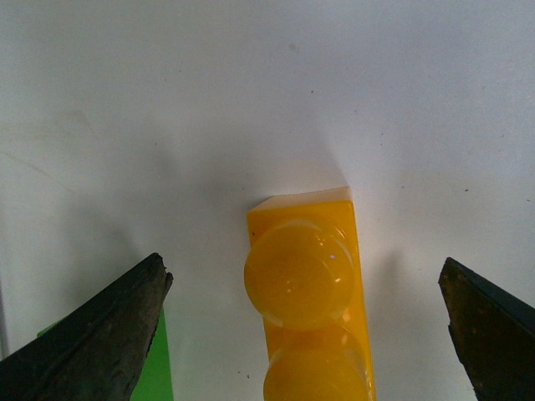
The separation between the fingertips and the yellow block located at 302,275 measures 2.6 centimeters.
